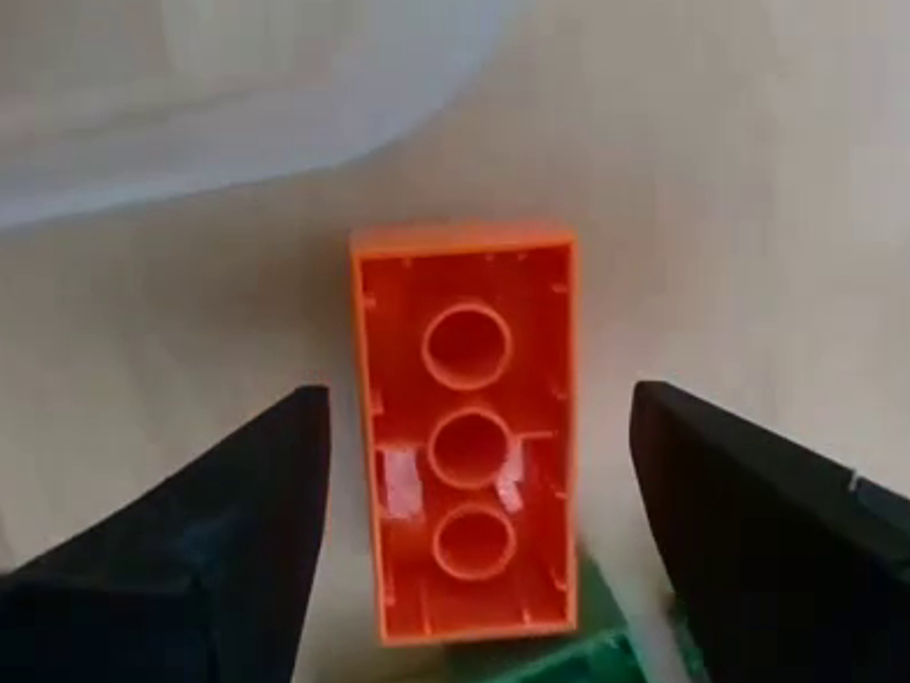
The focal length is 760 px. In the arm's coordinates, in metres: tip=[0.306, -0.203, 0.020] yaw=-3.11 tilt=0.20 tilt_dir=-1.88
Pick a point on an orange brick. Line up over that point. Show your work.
Orange brick: at (463, 437)
Where the gripper would land: (472, 424)
Error right in the image ≈ -0.001 m
Error up in the image ≈ -0.002 m
Image right, in the arm's axes = (cos(yaw), sin(yaw)) = (cos(-3.11), sin(-3.11)) = (-1.000, -0.032)
Image up, in the arm's axes = (-sin(yaw), cos(yaw)) = (0.032, -1.000)
Move = error right × image right + error up × image up = -0.001 × (-1.000, -0.032) + (-0.002) × (0.032, -1.000) = (0.001, 0.002) m
New position = tip + move = (0.306, -0.203) + (0.001, 0.002) = (0.307, -0.201) m
Distance to move = √(0.001² + 0.002²) = 0.002 m
Lined up already (within 0.02 m)? 0.002 < 0.02, so yes
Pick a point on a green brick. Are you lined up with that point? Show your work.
Green brick: at (558, 674)
Where the gripper would land: (472, 424)
Error right in the image ≈ 0.017 m
Error up in the image ≈ -0.047 m
Image right, in the arm's axes = (cos(yaw), sin(yaw)) = (cos(-3.11), sin(-3.11)) = (-1.000, -0.032)
Image up, in the arm's axes = (-sin(yaw), cos(yaw)) = (0.032, -1.000)
Move = error right × image right + error up × image up = 0.017 × (-1.000, -0.032) + (-0.047) × (0.032, -1.000) = (-0.019, 0.046) m
New position = tip + move = (0.306, -0.203) + (-0.019, 0.046) = (0.287, -0.157) m
Distance to move = √((-0.019)² + 0.046²) = 0.050 m
Lined up (within 0.02 m)? 0.050 ≥ 0.02, so no
